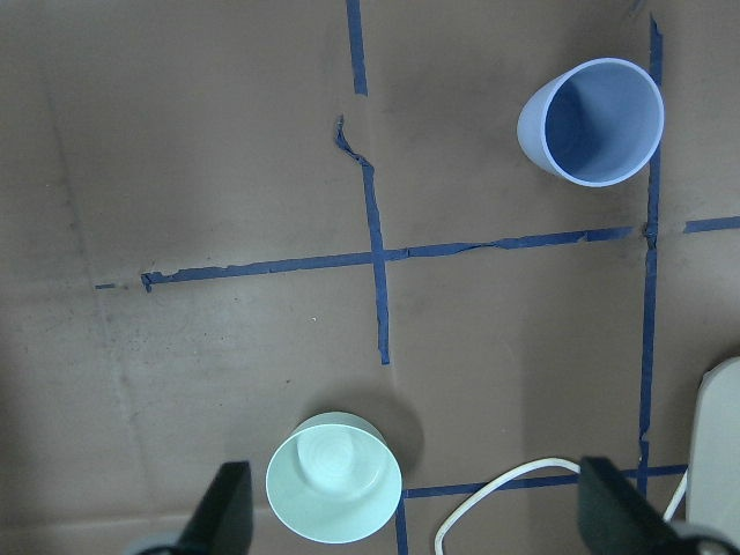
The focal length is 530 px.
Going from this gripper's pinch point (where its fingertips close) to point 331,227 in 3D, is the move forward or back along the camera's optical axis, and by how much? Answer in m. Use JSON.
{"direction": "forward", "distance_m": 0.297}

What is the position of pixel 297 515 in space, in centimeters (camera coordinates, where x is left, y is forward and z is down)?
(7.2, 48.3, 21.8)

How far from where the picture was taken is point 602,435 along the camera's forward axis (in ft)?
1.664

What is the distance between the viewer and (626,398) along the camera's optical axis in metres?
0.498

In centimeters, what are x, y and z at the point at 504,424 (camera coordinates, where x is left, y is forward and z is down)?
(-12.0, 50.4, 14.2)

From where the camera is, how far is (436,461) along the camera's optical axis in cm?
51.3

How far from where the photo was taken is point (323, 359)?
48.6 centimetres

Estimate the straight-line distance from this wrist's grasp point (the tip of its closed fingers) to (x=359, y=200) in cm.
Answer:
31.7

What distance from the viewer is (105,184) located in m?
0.446

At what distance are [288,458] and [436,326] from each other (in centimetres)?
18.2

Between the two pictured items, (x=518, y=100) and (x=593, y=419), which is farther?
(x=593, y=419)

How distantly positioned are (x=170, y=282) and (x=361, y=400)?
201 mm

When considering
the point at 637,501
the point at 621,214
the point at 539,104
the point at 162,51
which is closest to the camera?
the point at 637,501

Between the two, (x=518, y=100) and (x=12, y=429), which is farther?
(x=12, y=429)

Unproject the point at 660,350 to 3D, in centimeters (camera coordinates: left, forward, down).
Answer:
(-25.9, 48.7, 7.0)

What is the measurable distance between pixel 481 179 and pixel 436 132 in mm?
55

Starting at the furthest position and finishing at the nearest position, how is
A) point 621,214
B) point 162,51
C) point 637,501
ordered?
1. point 621,214
2. point 162,51
3. point 637,501

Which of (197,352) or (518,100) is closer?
(518,100)

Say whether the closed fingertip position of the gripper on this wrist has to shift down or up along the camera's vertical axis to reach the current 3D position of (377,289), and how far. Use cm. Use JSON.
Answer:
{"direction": "up", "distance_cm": 4.6}

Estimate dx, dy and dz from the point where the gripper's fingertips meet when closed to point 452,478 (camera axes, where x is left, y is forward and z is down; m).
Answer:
(-0.062, 0.358, 0.138)

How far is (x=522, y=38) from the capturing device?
42.2cm

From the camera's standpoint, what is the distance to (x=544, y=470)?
0.515m

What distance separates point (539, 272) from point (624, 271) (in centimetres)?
7.5

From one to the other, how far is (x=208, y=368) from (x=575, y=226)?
0.349 metres

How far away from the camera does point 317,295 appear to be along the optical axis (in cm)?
47.2

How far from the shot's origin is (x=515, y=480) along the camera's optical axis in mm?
517

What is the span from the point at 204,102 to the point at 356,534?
1.304 feet
